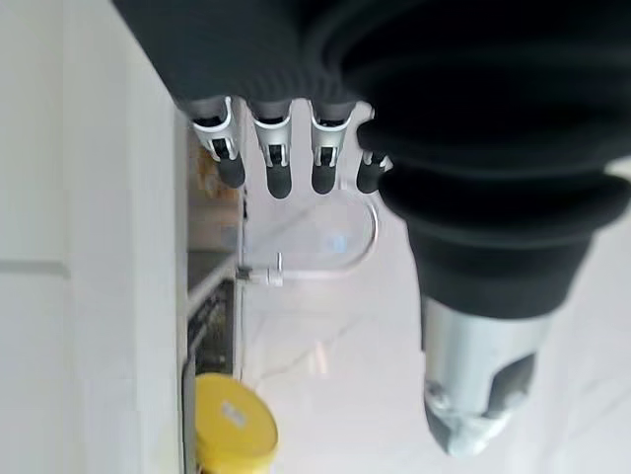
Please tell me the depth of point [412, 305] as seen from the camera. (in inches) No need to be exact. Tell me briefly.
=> Estimated at 32 inches.
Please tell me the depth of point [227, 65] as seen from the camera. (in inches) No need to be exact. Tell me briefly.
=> Estimated at 3 inches.
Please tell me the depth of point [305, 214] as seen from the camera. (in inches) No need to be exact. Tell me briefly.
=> Estimated at 30 inches.
